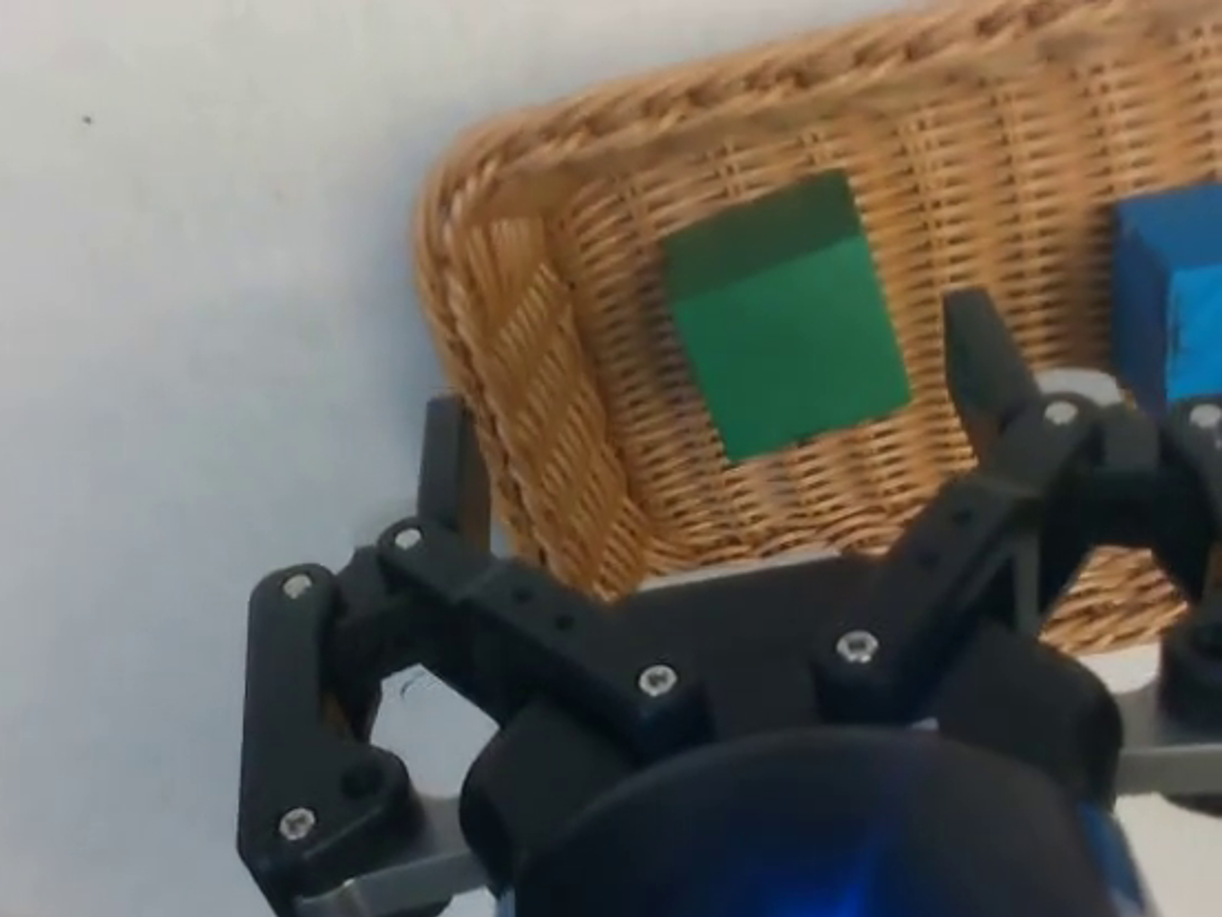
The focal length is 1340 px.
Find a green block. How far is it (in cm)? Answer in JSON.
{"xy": [785, 312], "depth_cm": 33.0}
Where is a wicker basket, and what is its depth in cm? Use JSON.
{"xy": [496, 376], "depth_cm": 35.3}
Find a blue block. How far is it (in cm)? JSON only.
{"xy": [1174, 288], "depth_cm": 32.7}
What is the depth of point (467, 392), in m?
0.353
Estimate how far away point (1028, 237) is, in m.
0.373
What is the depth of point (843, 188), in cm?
34.8
